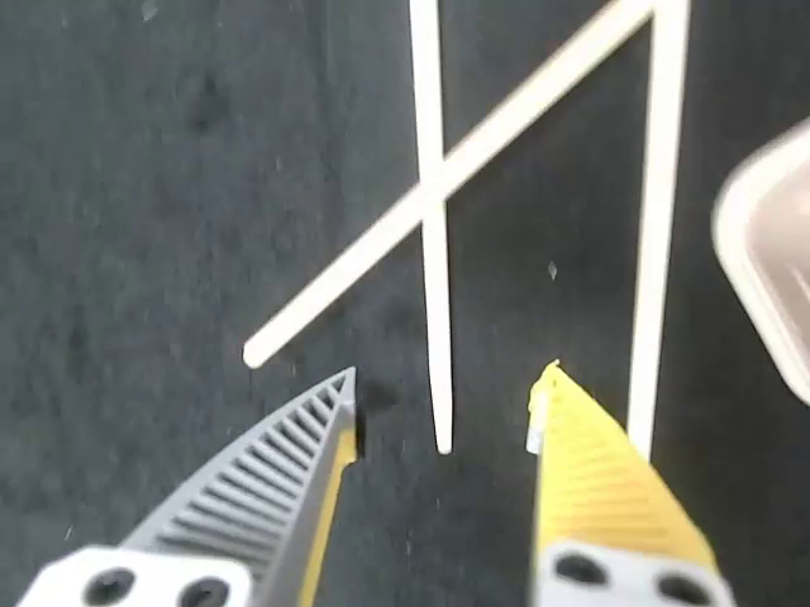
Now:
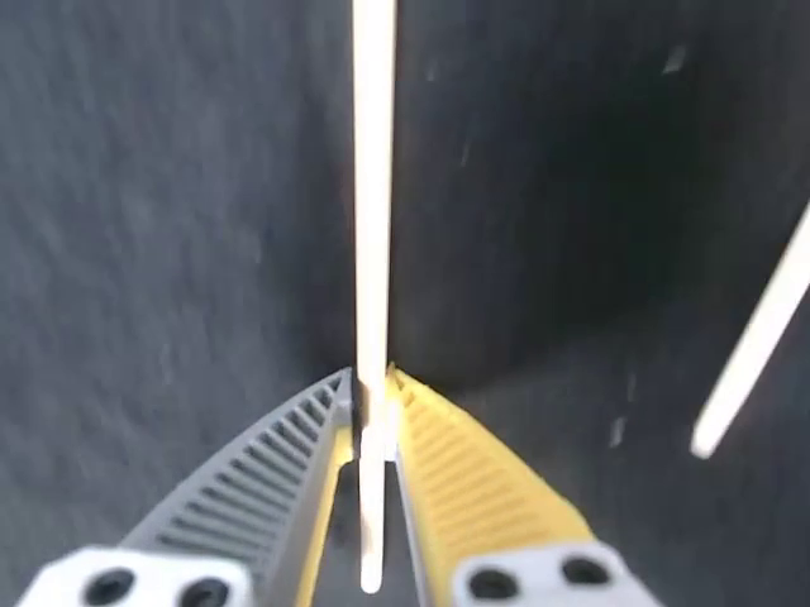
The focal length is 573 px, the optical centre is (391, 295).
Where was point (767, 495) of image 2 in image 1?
out of view
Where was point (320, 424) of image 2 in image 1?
moved
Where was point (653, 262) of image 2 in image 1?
hidden
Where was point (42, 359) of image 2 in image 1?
[159, 446]
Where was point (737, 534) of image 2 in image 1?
out of view
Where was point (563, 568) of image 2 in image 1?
on the gripper
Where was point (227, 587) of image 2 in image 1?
on the gripper
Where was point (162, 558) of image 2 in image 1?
on the gripper
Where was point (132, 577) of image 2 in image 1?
on the gripper
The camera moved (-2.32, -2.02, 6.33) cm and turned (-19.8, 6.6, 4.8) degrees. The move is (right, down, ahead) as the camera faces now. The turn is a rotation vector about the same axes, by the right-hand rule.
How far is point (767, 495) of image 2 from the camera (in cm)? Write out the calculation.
In image 1: out of view, so can't triangulate
Depth ≈ 15.1 cm
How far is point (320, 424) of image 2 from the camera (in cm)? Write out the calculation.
In image 1: it moved, so can't triangulate
Depth ≈ 11.0 cm
